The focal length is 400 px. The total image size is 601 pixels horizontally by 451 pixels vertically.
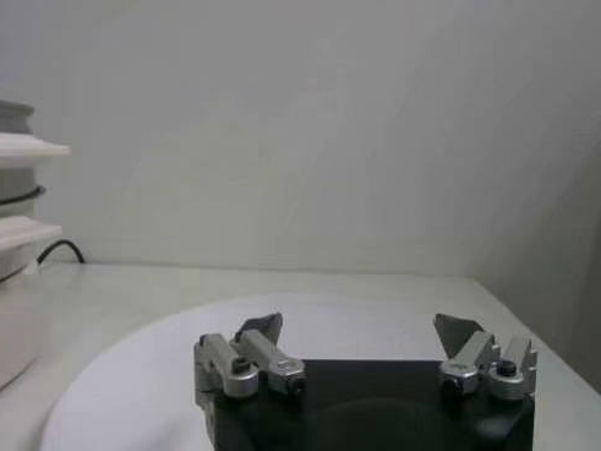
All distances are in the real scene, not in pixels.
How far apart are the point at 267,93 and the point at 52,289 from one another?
0.392 meters

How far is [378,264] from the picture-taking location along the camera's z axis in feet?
2.090

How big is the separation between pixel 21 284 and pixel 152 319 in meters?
0.156

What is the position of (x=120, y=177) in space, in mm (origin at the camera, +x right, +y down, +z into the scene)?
(-271, -73, 637)

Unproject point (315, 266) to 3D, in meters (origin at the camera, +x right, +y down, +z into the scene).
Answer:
(0.025, 0.065, 0.642)

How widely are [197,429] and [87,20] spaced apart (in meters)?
0.583

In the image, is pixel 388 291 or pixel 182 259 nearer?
pixel 388 291

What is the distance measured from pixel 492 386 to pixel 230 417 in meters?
0.092

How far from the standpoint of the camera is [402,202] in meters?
0.615

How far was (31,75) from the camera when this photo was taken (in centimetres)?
62.4

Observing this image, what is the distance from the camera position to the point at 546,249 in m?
0.617

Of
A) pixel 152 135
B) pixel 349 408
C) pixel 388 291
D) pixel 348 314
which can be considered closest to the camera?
pixel 349 408

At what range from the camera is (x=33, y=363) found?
0.381m

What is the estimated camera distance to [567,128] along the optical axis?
576 millimetres

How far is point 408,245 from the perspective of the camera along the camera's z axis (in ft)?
2.063

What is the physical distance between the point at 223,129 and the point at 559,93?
51.0cm

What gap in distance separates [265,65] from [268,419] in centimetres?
54.6

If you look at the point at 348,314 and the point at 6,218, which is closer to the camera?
the point at 6,218

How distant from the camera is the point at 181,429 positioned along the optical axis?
0.287 m

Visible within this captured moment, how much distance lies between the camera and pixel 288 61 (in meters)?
0.584

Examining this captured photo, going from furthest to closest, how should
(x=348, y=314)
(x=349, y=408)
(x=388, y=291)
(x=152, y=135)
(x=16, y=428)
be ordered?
(x=152, y=135), (x=388, y=291), (x=348, y=314), (x=16, y=428), (x=349, y=408)

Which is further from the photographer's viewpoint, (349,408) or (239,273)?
(239,273)

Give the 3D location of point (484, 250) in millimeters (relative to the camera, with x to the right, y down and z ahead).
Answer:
(299, 41, 624)
